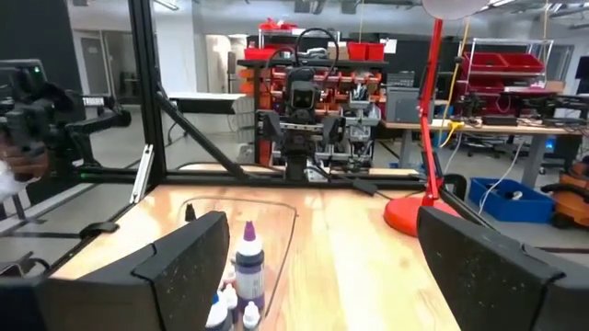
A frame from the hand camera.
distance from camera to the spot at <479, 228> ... 8 cm
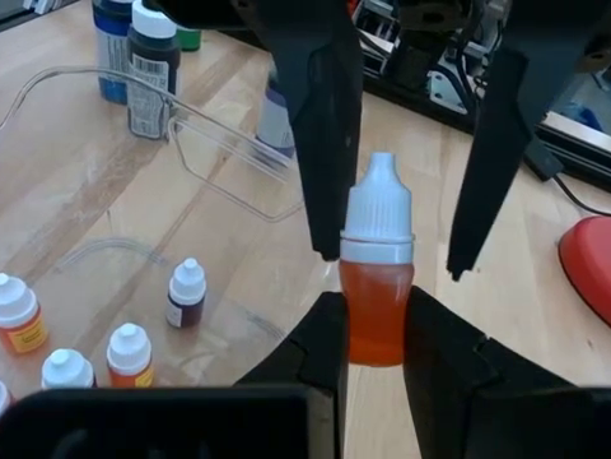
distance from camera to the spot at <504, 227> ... 37 cm
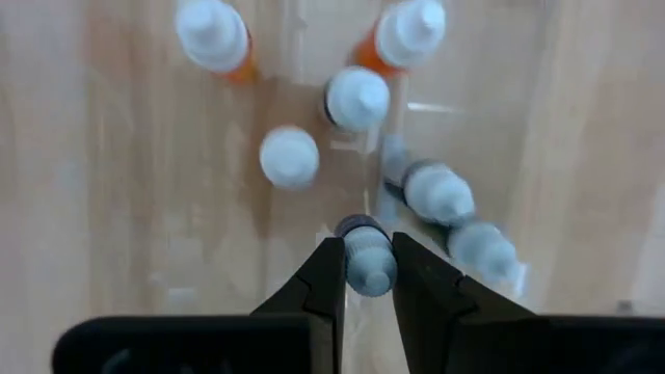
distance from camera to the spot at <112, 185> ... 13 cm
